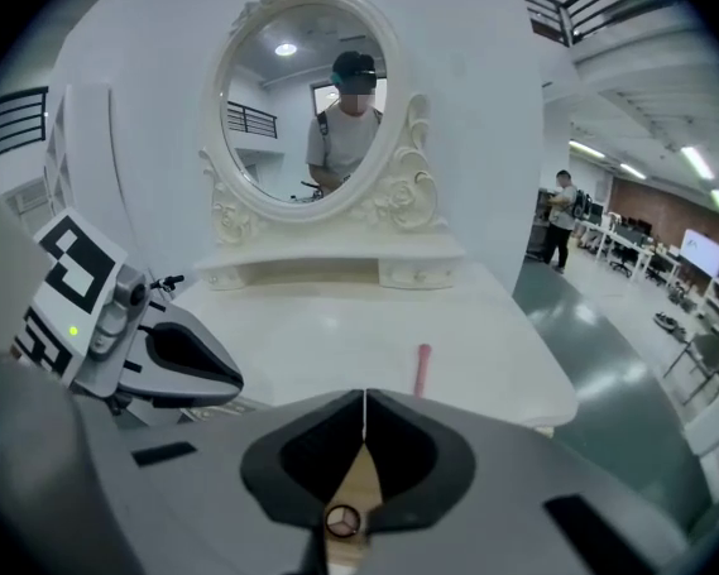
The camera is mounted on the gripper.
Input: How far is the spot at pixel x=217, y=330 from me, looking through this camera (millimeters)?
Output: About 353 millimetres.
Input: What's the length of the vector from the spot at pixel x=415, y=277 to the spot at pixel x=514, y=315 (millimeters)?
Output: About 216 millimetres.
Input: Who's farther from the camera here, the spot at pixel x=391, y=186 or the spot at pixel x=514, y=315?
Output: The spot at pixel x=391, y=186.
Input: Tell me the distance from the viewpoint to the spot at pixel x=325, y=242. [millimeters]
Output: About 473 millimetres.
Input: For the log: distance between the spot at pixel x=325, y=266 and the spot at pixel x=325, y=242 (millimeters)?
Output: About 82 millimetres.
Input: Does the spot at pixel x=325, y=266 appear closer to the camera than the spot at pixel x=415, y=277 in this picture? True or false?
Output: False.
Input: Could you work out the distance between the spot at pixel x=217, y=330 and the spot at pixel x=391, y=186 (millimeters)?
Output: About 502 millimetres.
